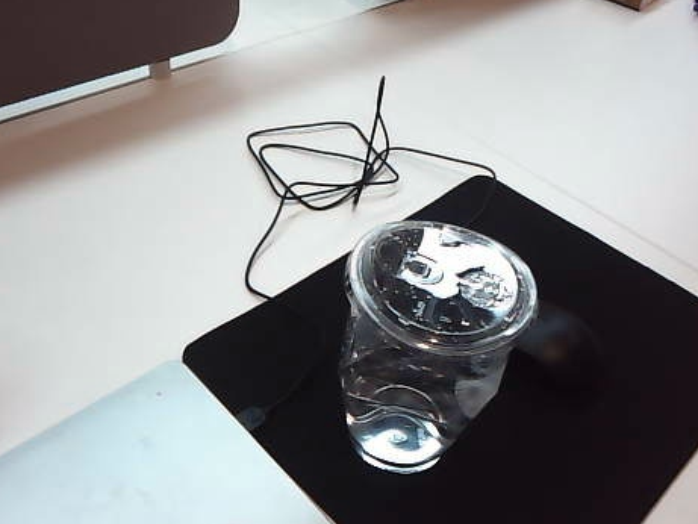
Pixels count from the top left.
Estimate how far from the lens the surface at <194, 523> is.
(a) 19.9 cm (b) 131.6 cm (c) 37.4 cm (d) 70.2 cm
(c) 37.4 cm
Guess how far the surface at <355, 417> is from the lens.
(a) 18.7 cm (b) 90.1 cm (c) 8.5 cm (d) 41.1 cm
(d) 41.1 cm
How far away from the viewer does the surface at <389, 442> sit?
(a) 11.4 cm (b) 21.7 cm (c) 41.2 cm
(c) 41.2 cm
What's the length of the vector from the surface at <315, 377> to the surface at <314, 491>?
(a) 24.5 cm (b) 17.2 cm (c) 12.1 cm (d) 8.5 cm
(d) 8.5 cm
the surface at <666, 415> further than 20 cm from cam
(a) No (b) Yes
(b) Yes
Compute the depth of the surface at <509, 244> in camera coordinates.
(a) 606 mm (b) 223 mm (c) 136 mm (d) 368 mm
(a) 606 mm
